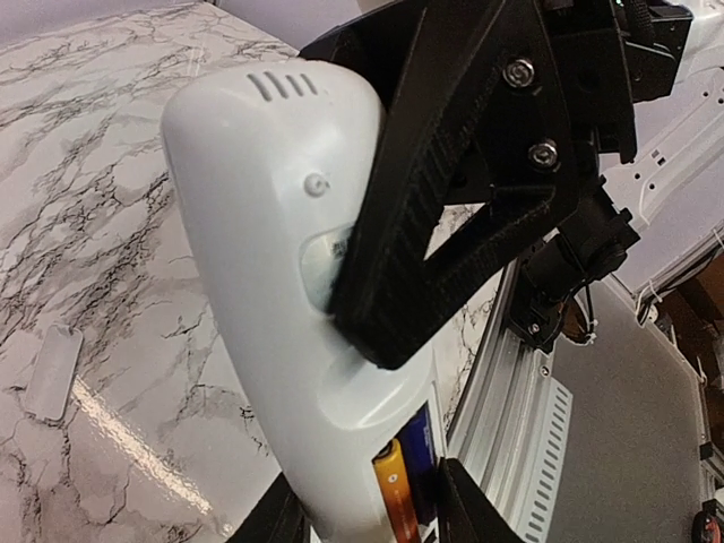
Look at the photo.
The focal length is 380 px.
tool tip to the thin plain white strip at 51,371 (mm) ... 211
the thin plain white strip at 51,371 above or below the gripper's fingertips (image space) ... above
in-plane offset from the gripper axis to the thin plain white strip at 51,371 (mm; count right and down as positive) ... [-195, 35]
